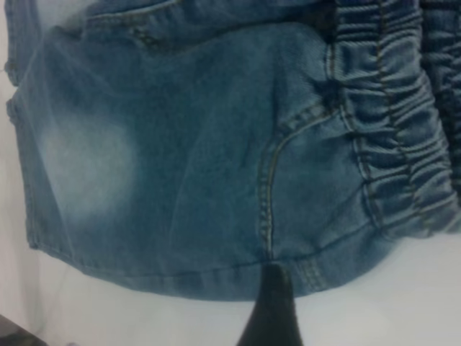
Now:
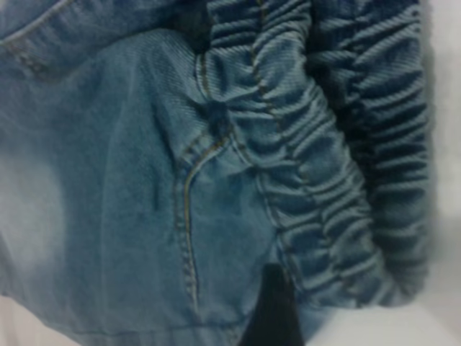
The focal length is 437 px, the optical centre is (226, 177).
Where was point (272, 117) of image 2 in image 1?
[384, 94]
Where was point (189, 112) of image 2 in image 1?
[307, 86]
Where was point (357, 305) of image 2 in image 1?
[428, 234]
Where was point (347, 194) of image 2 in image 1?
[436, 152]
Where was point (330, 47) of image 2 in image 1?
[434, 50]
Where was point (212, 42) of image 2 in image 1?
[338, 37]
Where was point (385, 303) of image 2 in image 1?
[454, 229]
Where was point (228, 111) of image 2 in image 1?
[344, 88]
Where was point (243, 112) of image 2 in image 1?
[359, 89]
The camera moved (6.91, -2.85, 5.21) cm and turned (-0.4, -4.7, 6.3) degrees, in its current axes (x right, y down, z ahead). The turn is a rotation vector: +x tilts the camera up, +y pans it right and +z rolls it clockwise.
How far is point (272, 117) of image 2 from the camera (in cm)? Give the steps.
Match in image 1: (384, 94)
Lens distortion: small
Without the rotation = (384, 94) rotated by (0.4, 4.7, -6.3) degrees = (415, 69)
Shift in x = 415 − 272 = 143 px
Pixels from centre = 415 − 226 = 189 px
Depth = (focal length × move right − pixels from centre × move ahead) / shift = (437 × 6.91 − 189 × 5.21) / 143 = (3019.67 − 984.69) / 143 = 2034.98 / 143 = 14.2 cm
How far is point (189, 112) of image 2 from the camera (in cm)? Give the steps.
Match in image 1: (307, 86)
Lens distortion: small
Without the rotation = (307, 86) rotated by (0.4, 4.7, -6.3) degrees = (334, 71)
Shift in x = 334 − 189 = 145 px
Pixels from centre = 334 − 226 = 108 px
Depth = (focal length × move right − pixels from centre × move ahead) / shift = (437 × 6.91 − 108 × 5.21) / 145 = (3019.67 − 562.68) / 145 = 2456.99 / 145 = 16.9 cm
